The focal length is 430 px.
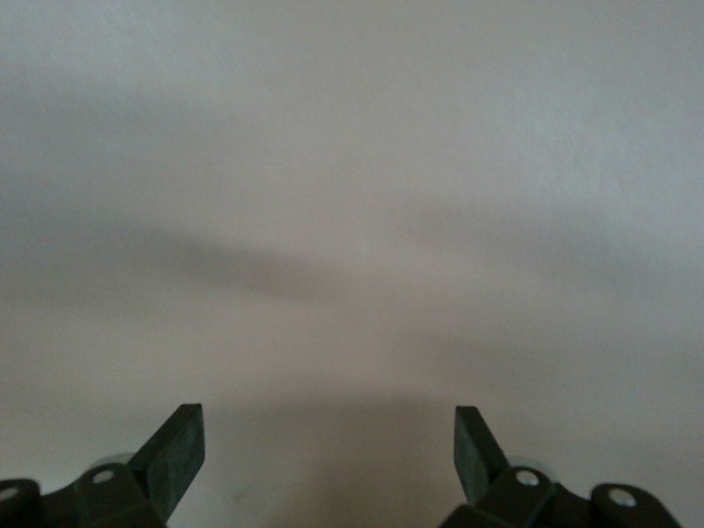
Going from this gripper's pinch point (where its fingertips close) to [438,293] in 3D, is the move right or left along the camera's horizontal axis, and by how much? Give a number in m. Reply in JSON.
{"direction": "right", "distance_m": 0.069}

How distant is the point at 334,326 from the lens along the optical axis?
31.1 centimetres

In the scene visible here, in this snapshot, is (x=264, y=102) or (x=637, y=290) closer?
(x=264, y=102)

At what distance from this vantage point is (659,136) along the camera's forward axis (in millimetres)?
272

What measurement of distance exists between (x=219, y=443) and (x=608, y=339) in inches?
12.30

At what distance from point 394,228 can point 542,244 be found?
0.10m

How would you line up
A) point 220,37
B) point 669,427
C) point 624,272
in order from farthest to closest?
point 669,427 → point 624,272 → point 220,37

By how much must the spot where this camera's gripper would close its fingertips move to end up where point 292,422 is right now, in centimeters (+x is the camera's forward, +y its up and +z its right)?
(17.2, -6.0, -4.0)

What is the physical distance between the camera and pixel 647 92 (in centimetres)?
26.4

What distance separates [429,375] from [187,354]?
183mm

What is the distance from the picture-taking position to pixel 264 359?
0.32 m

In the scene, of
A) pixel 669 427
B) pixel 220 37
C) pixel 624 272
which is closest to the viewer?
pixel 220 37

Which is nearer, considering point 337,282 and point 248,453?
point 337,282

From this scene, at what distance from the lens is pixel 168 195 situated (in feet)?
0.93

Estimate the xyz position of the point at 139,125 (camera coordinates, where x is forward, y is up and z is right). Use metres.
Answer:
(0.269, 0.091, -0.137)

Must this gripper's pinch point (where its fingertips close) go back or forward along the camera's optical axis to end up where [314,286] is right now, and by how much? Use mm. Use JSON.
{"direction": "forward", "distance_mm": 137}

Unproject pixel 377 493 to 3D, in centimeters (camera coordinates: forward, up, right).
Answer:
(35.8, -19.0, 1.9)

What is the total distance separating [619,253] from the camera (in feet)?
0.97

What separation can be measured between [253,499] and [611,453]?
0.30 metres

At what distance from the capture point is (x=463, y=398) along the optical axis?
330 millimetres

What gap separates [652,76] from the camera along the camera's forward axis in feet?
0.86

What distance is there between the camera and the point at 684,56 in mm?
258

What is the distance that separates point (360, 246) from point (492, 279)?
9.6cm

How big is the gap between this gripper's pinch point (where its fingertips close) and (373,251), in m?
0.15

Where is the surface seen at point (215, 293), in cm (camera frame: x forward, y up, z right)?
(30.3, -1.7, -10.0)

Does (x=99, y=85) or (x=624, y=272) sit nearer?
(x=99, y=85)

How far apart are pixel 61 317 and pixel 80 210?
0.08 m
